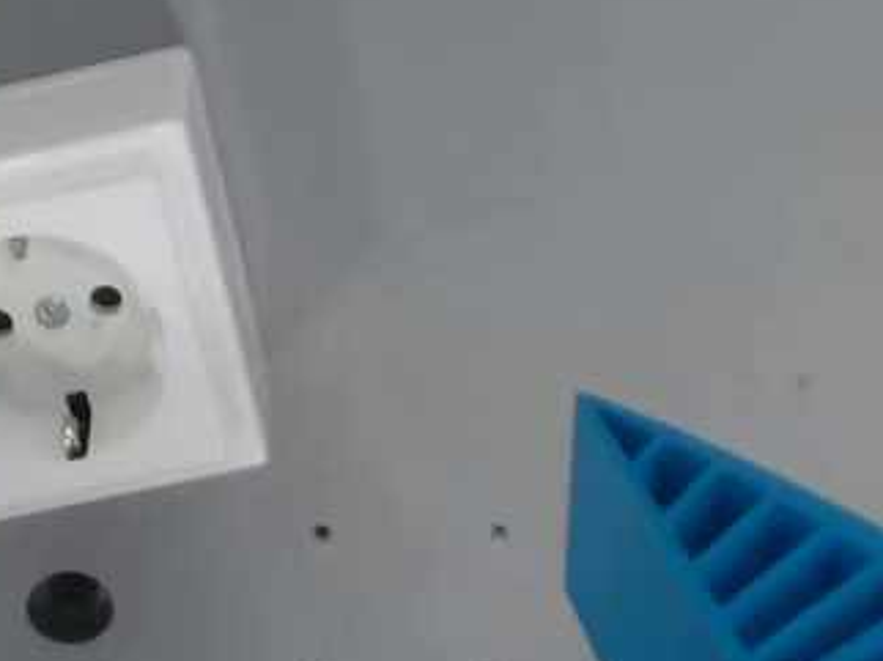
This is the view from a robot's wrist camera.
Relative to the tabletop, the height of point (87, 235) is 48 millimetres.
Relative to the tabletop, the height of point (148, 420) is 49 millimetres.
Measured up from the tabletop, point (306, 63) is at 0 millimetres.
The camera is 295 millimetres above the tabletop.
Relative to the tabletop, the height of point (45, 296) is 34 millimetres.
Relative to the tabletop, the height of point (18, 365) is 34 millimetres.
